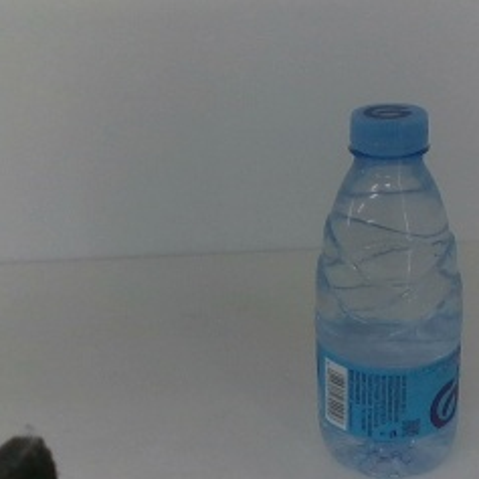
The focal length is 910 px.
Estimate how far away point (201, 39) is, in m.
0.59
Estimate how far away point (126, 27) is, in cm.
58.3
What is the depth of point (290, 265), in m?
0.64
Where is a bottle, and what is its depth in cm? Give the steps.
Position in the image: (391, 310)
Edges: (389, 104), (389, 475)
Span in pixels = 475 - 104 = 371 px
Actual span ≈ 16.9 cm
Distance from the camera = focal length · actual span / span in pixels = 910 · 16.9 / 371 = 41.5 cm
